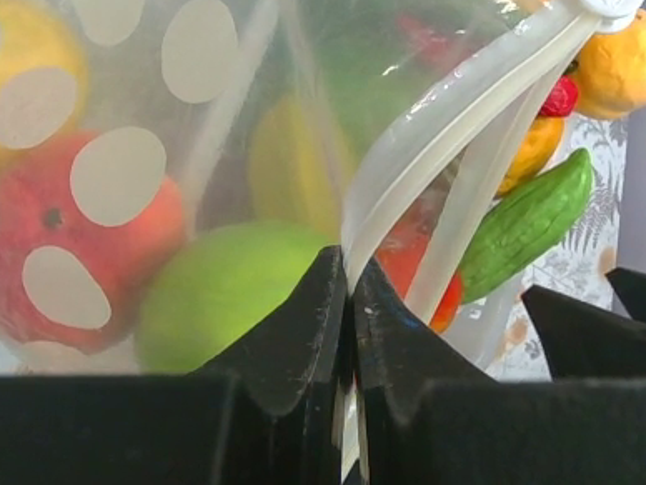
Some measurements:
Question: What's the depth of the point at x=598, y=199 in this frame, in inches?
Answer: 28.2 inches, roughly.

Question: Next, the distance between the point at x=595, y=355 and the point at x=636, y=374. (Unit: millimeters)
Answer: I get 23 millimeters.

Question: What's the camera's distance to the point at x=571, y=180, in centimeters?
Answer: I'd say 40.4 centimeters.

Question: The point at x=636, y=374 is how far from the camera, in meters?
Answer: The point at x=636, y=374 sits about 0.314 meters away.

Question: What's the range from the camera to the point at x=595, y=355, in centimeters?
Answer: I'd estimate 33.2 centimeters.

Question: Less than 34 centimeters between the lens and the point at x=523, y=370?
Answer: No

